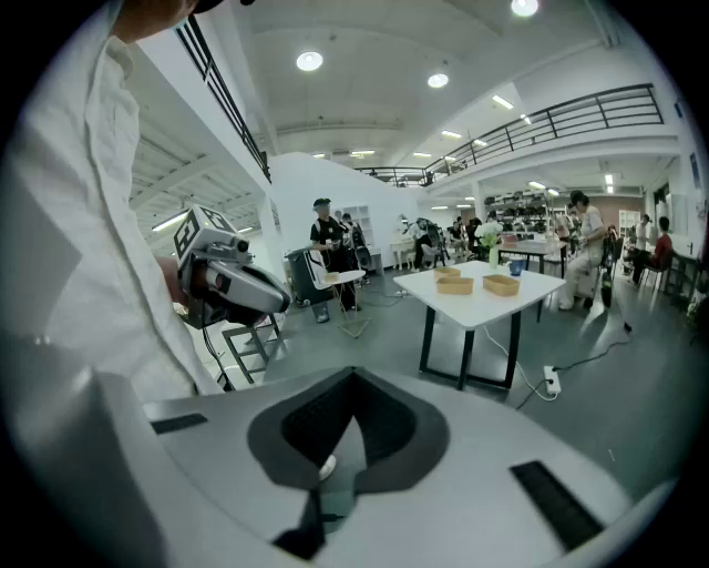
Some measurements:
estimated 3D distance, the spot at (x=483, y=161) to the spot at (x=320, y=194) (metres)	4.38
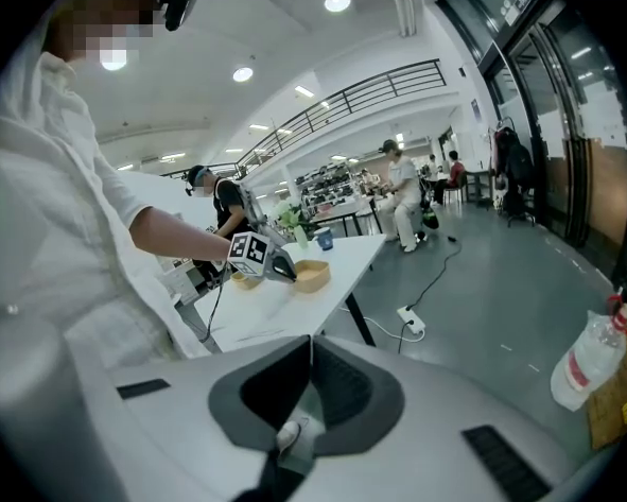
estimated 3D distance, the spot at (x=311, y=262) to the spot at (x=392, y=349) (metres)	0.87
